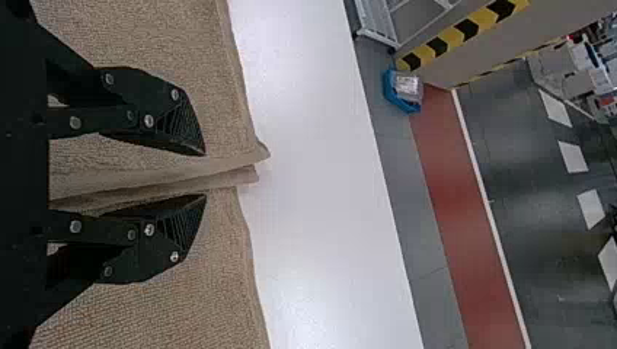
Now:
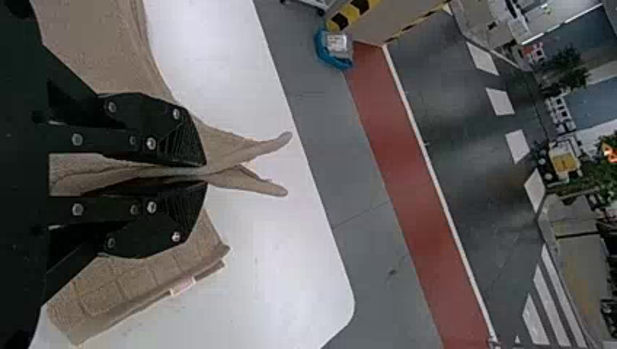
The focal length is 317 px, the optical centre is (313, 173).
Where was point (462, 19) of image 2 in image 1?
[536, 66]
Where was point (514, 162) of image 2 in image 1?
[587, 227]
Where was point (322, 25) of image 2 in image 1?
[391, 64]
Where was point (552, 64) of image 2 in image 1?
out of view
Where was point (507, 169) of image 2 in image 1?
[577, 234]
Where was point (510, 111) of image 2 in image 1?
[583, 168]
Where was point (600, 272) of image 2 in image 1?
out of view
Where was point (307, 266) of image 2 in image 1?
out of view
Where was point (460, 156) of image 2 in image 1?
[526, 216]
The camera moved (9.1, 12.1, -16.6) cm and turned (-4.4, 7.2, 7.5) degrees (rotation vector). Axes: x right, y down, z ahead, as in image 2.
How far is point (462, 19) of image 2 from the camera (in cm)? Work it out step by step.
In image 1: (536, 66)
Lens distortion: small
With the camera's turn undone = (536, 66) rotated by (4.4, -7.2, -7.5) degrees = (471, 22)
Parallax in x = 471 - 462 = 9 px, too small to triangulate
Depth by eye ≈ 585.4 cm
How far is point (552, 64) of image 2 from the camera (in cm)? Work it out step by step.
In image 1: out of view, so can't triangulate
Depth by eye ≈ 1147.0 cm
